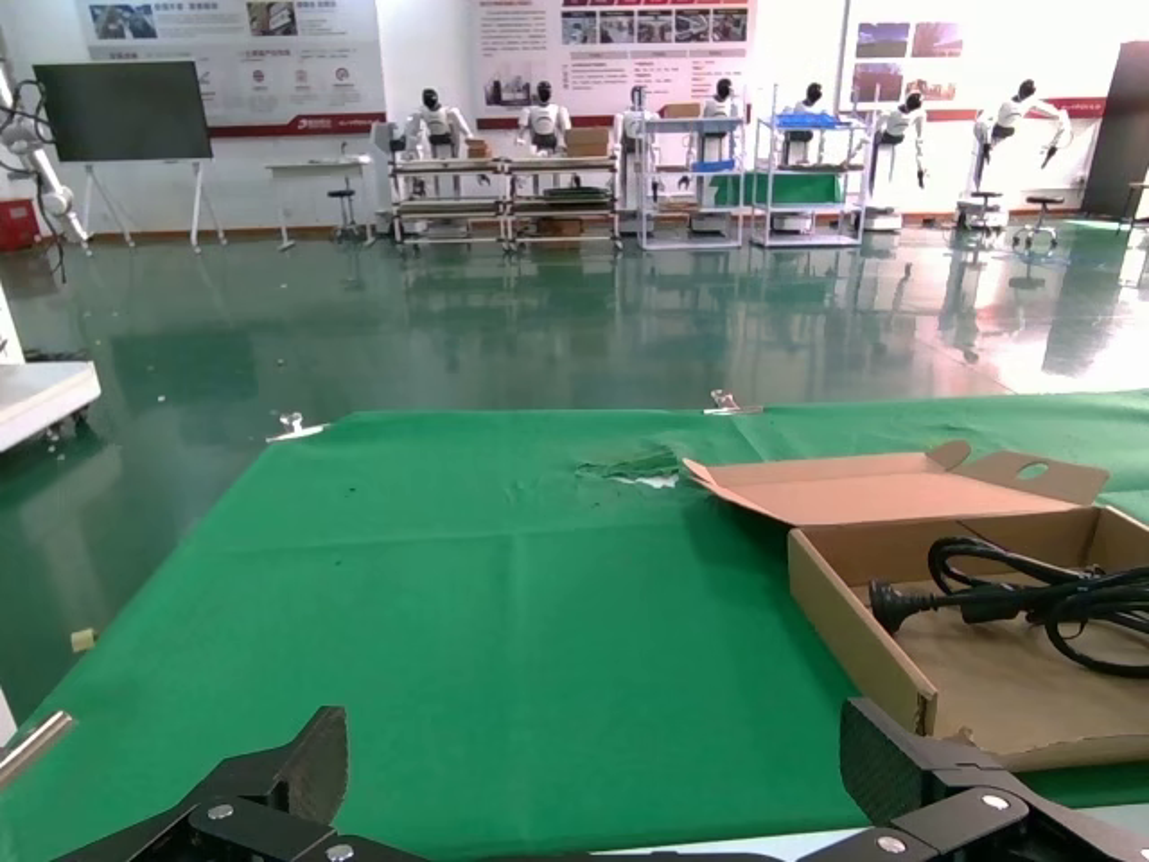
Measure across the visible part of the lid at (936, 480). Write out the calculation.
Real size: about 31.3 cm
Edge pixels: (717, 494), (1100, 470)
Size in pixels = sqrt((1100 - 717)^2 + (494 - 470)^2) = 384 px
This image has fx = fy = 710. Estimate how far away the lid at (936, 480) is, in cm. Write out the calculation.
Depth = focal length * real size / size in pixels = 710 * 31.3 / 384 = 57.9 cm
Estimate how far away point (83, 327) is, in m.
3.69
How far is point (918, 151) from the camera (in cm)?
519.4
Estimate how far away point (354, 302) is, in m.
3.98
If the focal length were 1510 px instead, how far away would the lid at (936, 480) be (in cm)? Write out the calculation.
Depth = focal length * real size / size in pixels = 1510 * 31.3 / 384 = 123.1 cm
